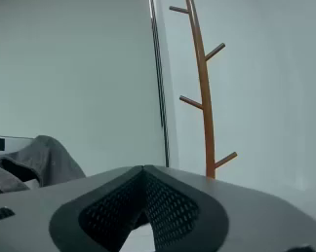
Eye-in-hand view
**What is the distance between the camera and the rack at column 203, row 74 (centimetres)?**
About 46.5 centimetres from the camera.

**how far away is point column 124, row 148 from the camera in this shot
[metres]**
It's roughly 1.080 metres from the lens.

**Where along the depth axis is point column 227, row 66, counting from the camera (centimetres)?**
Maybe 88.2 centimetres.

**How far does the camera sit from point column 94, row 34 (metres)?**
The camera is 0.890 metres from point column 94, row 34.

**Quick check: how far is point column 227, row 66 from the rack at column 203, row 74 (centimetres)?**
About 56.6 centimetres, straight-line.

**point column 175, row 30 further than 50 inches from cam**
no

